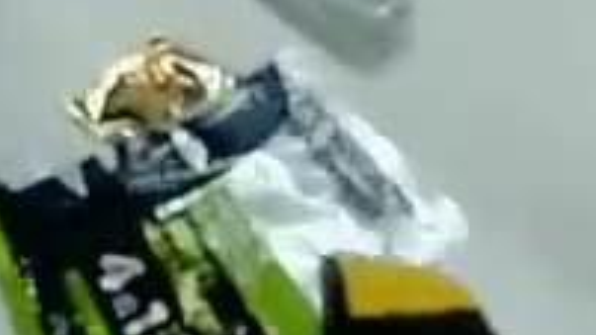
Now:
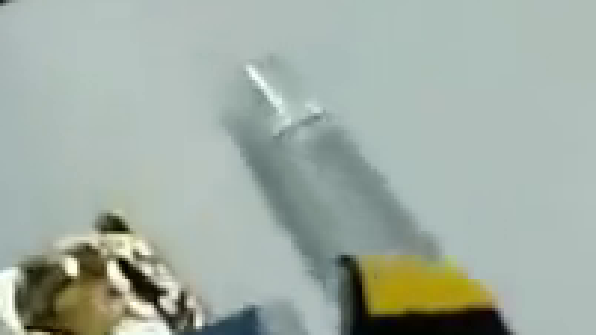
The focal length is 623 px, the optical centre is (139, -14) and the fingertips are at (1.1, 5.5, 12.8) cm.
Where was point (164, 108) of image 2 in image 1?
out of view
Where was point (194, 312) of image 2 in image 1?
[229, 82]
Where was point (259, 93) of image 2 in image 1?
out of view
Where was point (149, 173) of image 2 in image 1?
[173, 10]
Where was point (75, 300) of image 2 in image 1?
[137, 95]
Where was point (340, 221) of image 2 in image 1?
[330, 2]
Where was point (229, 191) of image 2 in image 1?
[240, 4]
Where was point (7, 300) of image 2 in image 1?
[83, 109]
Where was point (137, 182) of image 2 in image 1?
[165, 18]
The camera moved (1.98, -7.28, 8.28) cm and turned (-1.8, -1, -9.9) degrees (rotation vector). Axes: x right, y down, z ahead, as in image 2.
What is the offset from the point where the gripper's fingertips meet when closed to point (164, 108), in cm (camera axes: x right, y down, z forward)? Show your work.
Same point in image 1: out of view, so can't triangulate
Estimated depth ≈ 27.6 cm
Right of the camera = (x - centre x) * depth / focal length = (164 - 139) * 27.6 / 623 = 1.1 cm
Down from the camera = (y - centre y) * depth / focal length = (108 - (-14)) * 27.6 / 623 = 5.4 cm
Offset = (right, down, depth) - fingertips = (1.1, 5.4, 27.6) - (1.1, 5.5, 12.8) = (0.0, -0.1, 14.8) cm
Would the fingertips close on that exact spot? no
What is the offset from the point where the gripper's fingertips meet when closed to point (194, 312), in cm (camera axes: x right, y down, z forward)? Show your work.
Same point in image 1: (229, 82)
Lens distortion: too large to triangulate
Estimated depth ≈ 19.5 cm
Right of the camera ≈ 1.9 cm
Down from the camera ≈ 11.4 cm
Offset = (right, down, depth) - fingertips = (1.9, 11.4, 19.5) - (1.1, 5.5, 12.8) = (0.8, 5.9, 6.7) cm
Would the fingertips close on that exact spot? no
